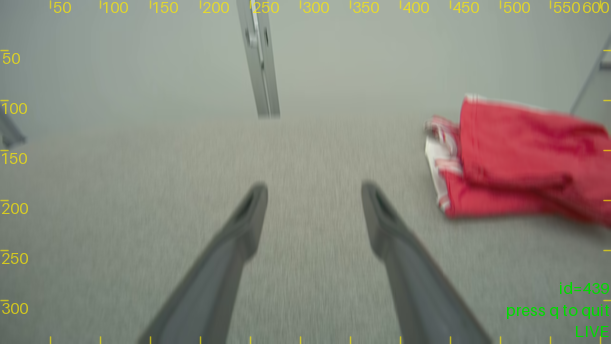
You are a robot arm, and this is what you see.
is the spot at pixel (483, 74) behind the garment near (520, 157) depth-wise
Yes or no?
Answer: Yes.
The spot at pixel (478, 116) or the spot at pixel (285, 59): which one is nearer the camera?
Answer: spot at pixel (478, 116)
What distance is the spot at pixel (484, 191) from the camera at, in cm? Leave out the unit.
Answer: 22.5
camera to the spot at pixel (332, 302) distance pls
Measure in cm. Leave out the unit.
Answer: 17.4
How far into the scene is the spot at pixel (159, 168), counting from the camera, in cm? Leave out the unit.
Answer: 31.5
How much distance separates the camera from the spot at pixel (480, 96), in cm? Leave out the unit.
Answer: 72.2
